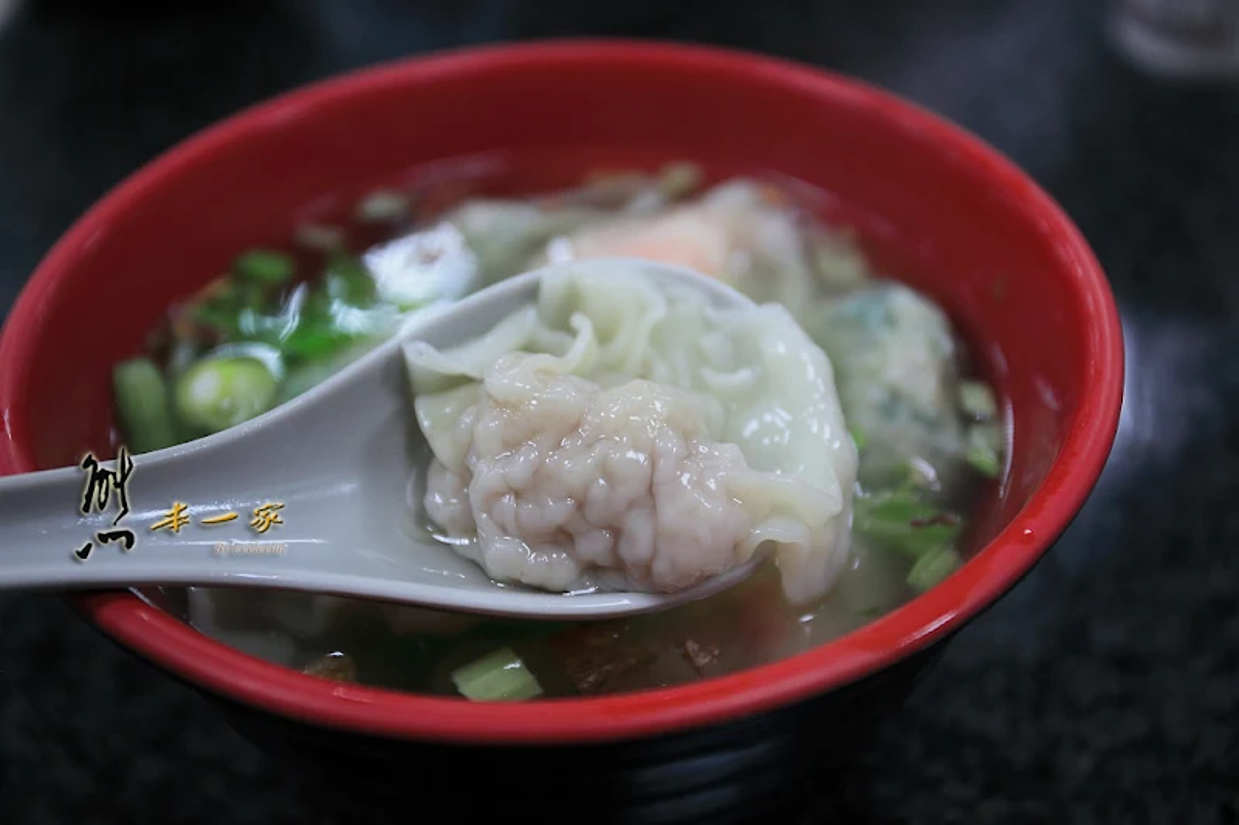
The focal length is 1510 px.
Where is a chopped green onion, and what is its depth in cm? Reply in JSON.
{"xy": [223, 392], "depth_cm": 22.3}
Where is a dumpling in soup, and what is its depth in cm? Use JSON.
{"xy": [638, 443], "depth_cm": 18.4}
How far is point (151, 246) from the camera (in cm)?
22.6
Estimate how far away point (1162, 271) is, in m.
0.285
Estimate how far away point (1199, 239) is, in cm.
29.3
